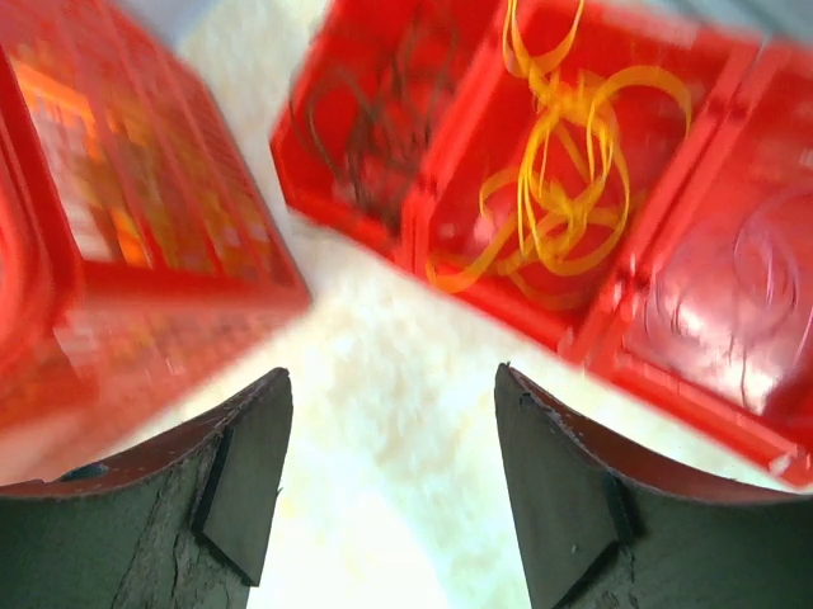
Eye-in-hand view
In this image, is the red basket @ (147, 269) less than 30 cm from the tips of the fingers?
yes

